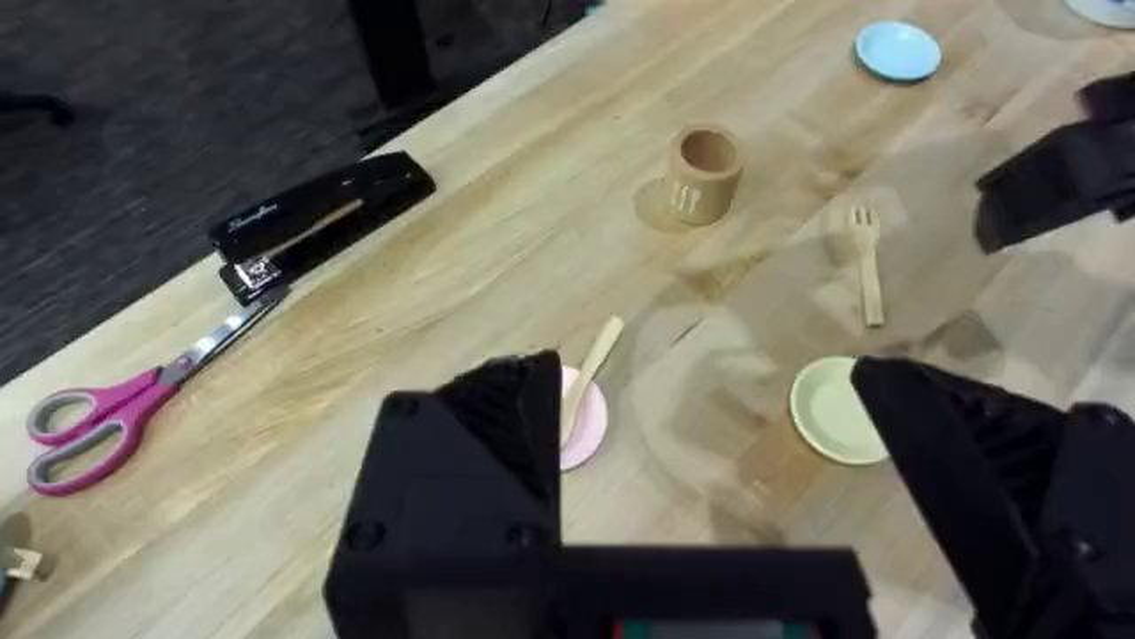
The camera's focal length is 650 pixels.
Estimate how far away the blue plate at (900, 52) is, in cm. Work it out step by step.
True span ≈ 8.6 cm
Edge pixels: (853, 52), (942, 52)
Span in pixels = 942 - 853 = 89 px
Distance from the camera = focal length × true span / span in pixels = 650 × 8.6 / 89 = 62.8 cm
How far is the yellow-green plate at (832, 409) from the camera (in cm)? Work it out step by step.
True span ≈ 7.5 cm
Edge pixels: (815, 360), (848, 463)
Span in pixels = √((848 - 815)² + (463 - 360)²) = 108 px
Distance from the camera = focal length × true span / span in pixels = 650 × 7.5 / 108 = 45.1 cm
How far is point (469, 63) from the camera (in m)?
1.881
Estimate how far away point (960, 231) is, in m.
0.537
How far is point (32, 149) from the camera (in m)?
1.739
